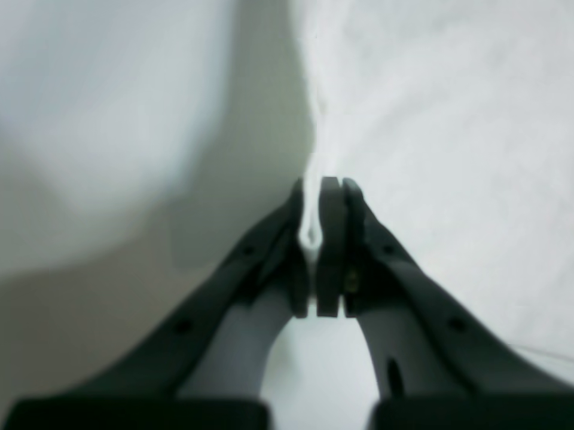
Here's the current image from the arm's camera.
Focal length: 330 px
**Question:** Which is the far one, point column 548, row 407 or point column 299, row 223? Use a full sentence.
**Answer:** From the camera's viewpoint, the farther of point column 548, row 407 and point column 299, row 223 is point column 299, row 223.

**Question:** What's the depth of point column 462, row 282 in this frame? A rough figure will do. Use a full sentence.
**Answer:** The depth of point column 462, row 282 is 146 millimeters.

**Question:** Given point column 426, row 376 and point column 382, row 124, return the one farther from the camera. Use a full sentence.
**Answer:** Between point column 382, row 124 and point column 426, row 376, the one that lies farther from the camera is point column 382, row 124.

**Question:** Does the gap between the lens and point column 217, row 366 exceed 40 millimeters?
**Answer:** yes

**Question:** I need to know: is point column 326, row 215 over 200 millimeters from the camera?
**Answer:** no

